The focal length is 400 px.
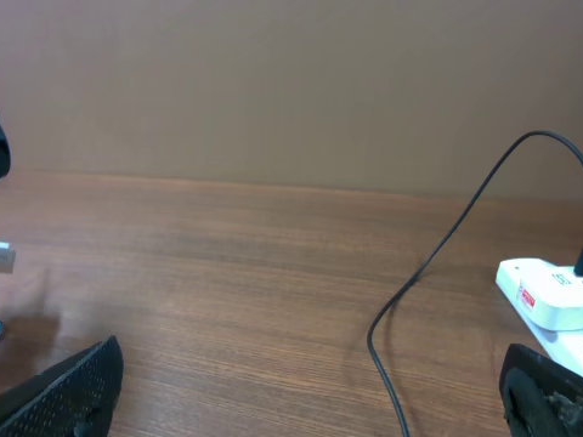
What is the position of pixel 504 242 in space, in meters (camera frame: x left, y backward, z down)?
(-0.254, -0.454, 0.028)

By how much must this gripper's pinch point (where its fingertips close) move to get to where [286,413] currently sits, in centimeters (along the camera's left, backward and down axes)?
(0.8, -18.3, 10.3)

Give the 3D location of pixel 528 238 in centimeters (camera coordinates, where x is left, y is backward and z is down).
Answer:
(-28.5, -45.6, 2.4)

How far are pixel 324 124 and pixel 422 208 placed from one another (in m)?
0.190

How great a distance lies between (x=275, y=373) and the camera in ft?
1.013

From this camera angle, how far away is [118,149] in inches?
28.28

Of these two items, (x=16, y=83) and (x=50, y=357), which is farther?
(x=16, y=83)

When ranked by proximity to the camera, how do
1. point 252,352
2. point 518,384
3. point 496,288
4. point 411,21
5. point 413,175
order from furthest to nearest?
1. point 413,175
2. point 411,21
3. point 496,288
4. point 252,352
5. point 518,384

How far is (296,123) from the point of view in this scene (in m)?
0.603

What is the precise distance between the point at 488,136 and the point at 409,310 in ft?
1.023

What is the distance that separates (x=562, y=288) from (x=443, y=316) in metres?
0.099

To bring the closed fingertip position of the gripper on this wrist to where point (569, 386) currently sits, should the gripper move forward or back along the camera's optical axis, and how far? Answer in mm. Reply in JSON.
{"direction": "back", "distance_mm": 26}

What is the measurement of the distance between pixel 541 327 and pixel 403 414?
0.455 ft

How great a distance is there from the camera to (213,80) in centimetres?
60.8

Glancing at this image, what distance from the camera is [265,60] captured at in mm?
572

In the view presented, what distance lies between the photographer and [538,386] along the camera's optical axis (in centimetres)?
7.7

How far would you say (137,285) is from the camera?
16.85 inches

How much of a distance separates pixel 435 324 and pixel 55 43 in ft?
2.327

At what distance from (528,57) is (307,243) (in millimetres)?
364

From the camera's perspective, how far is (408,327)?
0.342 meters

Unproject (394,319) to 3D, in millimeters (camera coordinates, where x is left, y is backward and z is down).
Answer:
(-93, -352, 92)

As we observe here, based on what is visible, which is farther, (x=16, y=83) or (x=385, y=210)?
(x=16, y=83)

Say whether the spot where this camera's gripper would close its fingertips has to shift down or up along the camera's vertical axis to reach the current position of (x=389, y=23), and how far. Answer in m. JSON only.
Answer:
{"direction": "up", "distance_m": 0.289}

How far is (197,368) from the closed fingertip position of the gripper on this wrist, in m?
0.254

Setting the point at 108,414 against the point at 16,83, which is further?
the point at 16,83

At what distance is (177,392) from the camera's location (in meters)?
0.300

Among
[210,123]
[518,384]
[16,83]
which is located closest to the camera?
[518,384]
